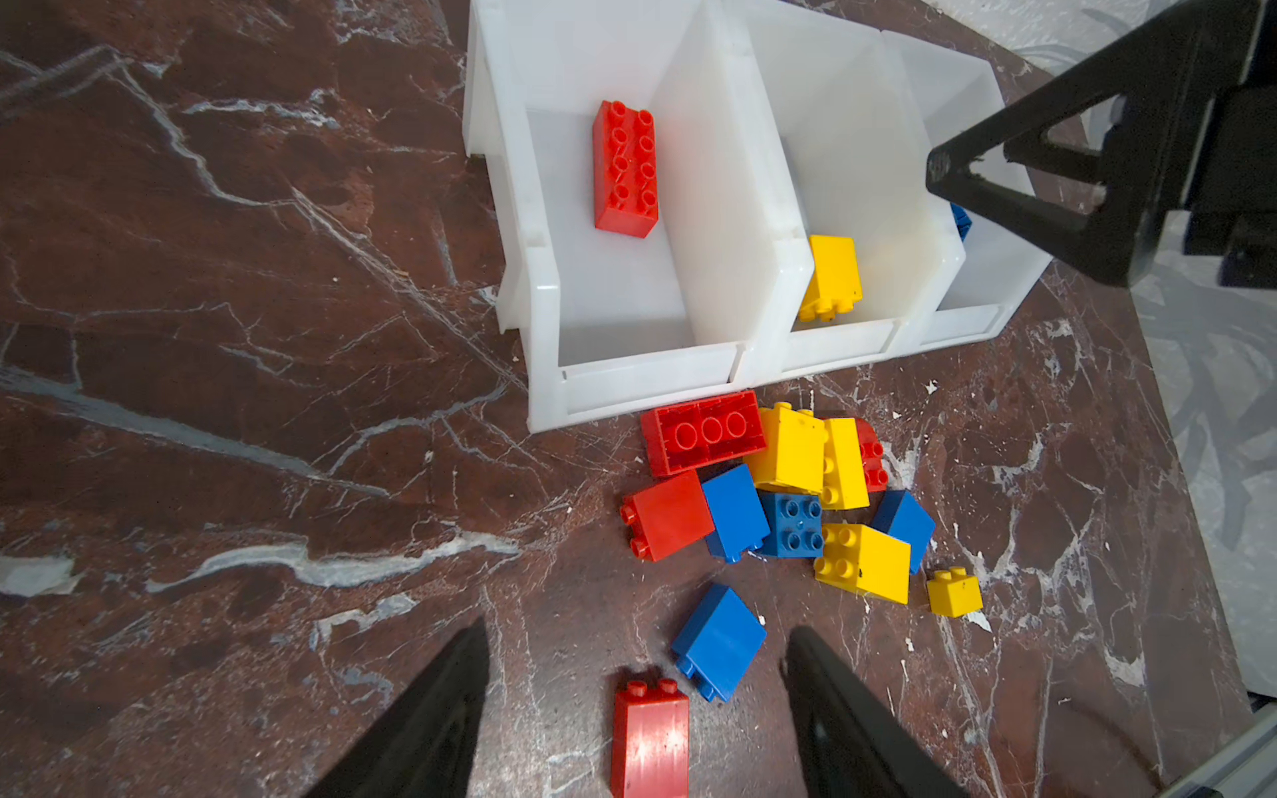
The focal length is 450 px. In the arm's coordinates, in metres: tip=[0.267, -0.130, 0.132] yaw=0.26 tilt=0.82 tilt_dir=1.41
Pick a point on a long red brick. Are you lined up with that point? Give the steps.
Long red brick: pixel (625, 169)
Spot straight below the gripper: (522, 586)
Gap right in the image ≈ 0.037 m
Gap up in the image ≈ 0.197 m
Image right, in the arm's axes = (cos(yaw), sin(yaw)) = (cos(0.26), sin(0.26)) = (0.966, 0.257)
Image up, in the arm's axes = (-sin(yaw), cos(yaw)) = (-0.257, 0.966)
Move = gap right × image right + gap up × image up = 0.037 × (0.966, 0.257) + 0.197 × (-0.257, 0.966) = (-0.015, 0.200) m
Goal = tip + move = (0.267, -0.130) + (-0.015, 0.200) = (0.252, 0.070) m
Length of the move = √((-0.015)² + 0.200²) = 0.201 m
Lined up (within 0.02 m)? 0.201 ≥ 0.02, so no
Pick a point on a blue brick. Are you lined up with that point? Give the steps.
Blue brick: pixel (717, 638)
Spot straight below the gripper: (522, 586)
Gap right in the image ≈ 0.094 m
Gap up in the image ≈ -0.026 m
Image right, in the arm's axes = (cos(yaw), sin(yaw)) = (cos(0.26), sin(0.26)) = (0.966, 0.257)
Image up, in the arm's axes = (-sin(yaw), cos(yaw)) = (-0.257, 0.966)
Move = gap right × image right + gap up × image up = 0.094 × (0.966, 0.257) + (-0.026) × (-0.257, 0.966) = (0.097, -0.001) m
Goal = tip + move = (0.267, -0.130) + (0.097, -0.001) = (0.364, -0.131) m
Length of the move = √(0.097² + (-0.001)²) = 0.097 m
Lined up (within 0.02 m)? 0.097 ≥ 0.02, so no
